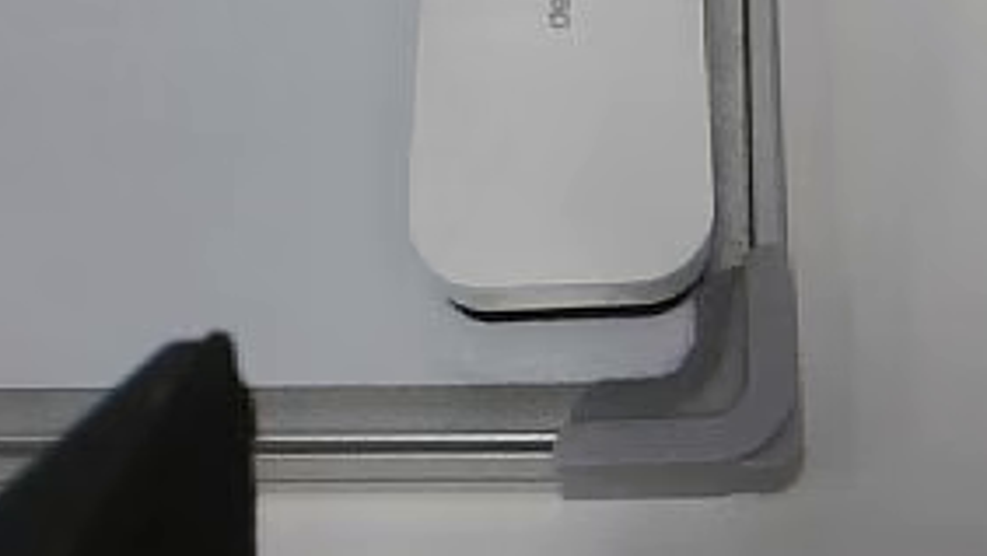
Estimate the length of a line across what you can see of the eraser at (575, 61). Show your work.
True size ~ 6.5 cm
Endpoints: (414, 61), (708, 61)
Size in pixels = 708 - 414 = 294 px
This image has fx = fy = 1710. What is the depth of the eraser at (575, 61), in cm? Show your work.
Distance = focal length * true size / size in pixels = 1710 * 6.5 / 294 = 37.8 cm
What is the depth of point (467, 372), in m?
0.35
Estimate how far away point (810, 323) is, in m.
0.36
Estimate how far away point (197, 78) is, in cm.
39.5
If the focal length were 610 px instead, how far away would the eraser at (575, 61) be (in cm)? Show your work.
Distance = focal length * true size / size in pixels = 610 * 6.5 / 294 = 13.5 cm
